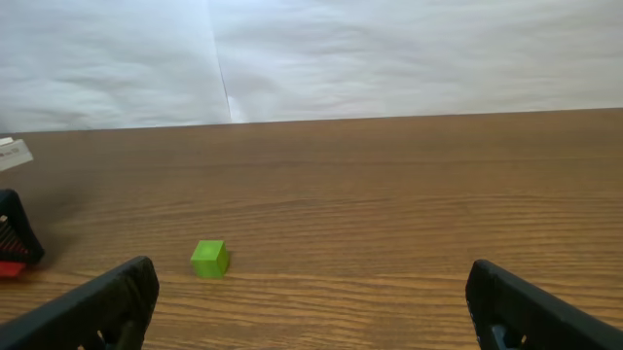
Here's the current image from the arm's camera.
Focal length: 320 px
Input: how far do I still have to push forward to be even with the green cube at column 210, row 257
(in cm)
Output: 14.0
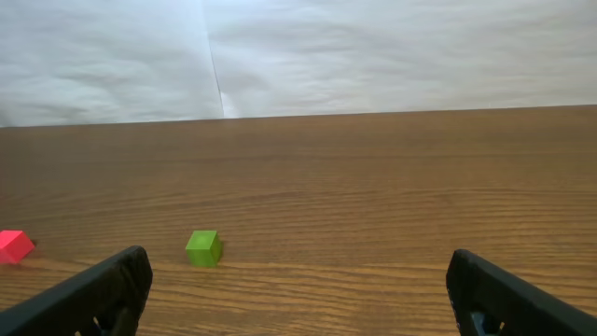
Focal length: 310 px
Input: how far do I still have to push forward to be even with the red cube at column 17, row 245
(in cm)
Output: 15.0
